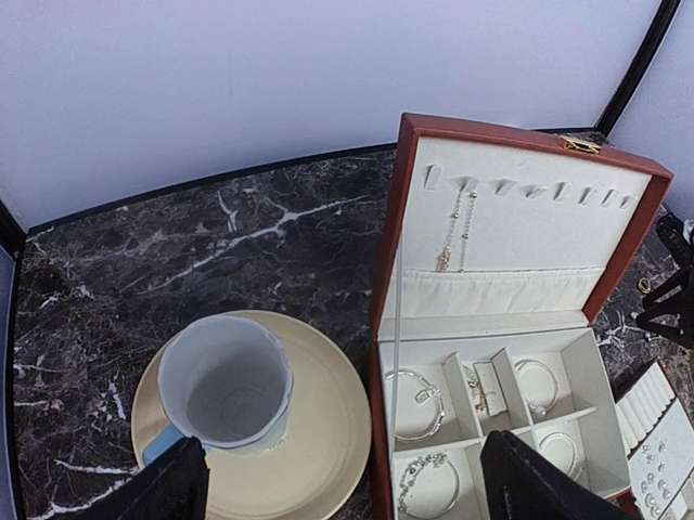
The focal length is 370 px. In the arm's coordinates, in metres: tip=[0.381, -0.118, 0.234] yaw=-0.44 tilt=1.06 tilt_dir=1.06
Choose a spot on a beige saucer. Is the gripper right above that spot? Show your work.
Beige saucer: at (301, 479)
Going straight down, the gripper lands at: (315, 486)
Offset right in the picture ≈ -0.010 m
Offset up in the picture ≈ 0.005 m
Picture right, in the arm's axes = (cos(yaw), sin(yaw)) = (cos(-0.44), sin(-0.44)) = (0.905, -0.426)
Picture up, in the arm's axes = (-sin(yaw), cos(yaw)) = (0.426, 0.905)
Move = offset right · picture right + offset up · picture up = -0.010 · (0.905, -0.426) + 0.005 · (0.426, 0.905) = (-0.007, 0.009) m
Goal = tip + move = (0.381, -0.118) + (-0.007, 0.009) = (0.374, -0.109) m
Distance to move = √((-0.007)² + 0.009²) = 0.011 m
Lined up (within 0.02 m)? 0.011 < 0.02, so yes
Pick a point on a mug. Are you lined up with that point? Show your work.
Mug: at (225, 379)
Going straight down, the gripper lands at: (315, 486)
Offset right in the picture ≈ -0.073 m
Offset up in the picture ≈ 0.078 m
Picture right, in the arm's axes = (cos(yaw), sin(yaw)) = (cos(-0.44), sin(-0.44)) = (0.905, -0.426)
Picture up, in the arm's axes = (-sin(yaw), cos(yaw)) = (0.426, 0.905)
Move = offset right · picture right + offset up · picture up = -0.073 · (0.905, -0.426) + 0.078 · (0.426, 0.905) = (-0.033, 0.102) m
Goal = tip + move = (0.381, -0.118) + (-0.033, 0.102) = (0.348, -0.016) m
Distance to move = √((-0.033)² + 0.102²) = 0.107 m
Lined up (within 0.02 m)? 0.107 ≥ 0.02, so no
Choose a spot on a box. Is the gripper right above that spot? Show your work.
Box: at (514, 232)
Going straight down, the gripper lands at: (315, 486)
Offset right in the picture ≈ 0.136 m
Offset up in the picture ≈ 0.156 m
Picture right, in the arm's axes = (cos(yaw), sin(yaw)) = (cos(-0.44), sin(-0.44)) = (0.905, -0.426)
Picture up, in the arm's axes = (-sin(yaw), cos(yaw)) = (0.426, 0.905)
Move = offset right · picture right + offset up · picture up = 0.136 · (0.905, -0.426) + 0.156 · (0.426, 0.905) = (0.190, 0.083) m
Goal = tip + move = (0.381, -0.118) + (0.190, 0.083) = (0.571, -0.035) m
Distance to move = √(0.190² + 0.083²) = 0.207 m
Lined up (within 0.02 m)? 0.207 ≥ 0.02, so no
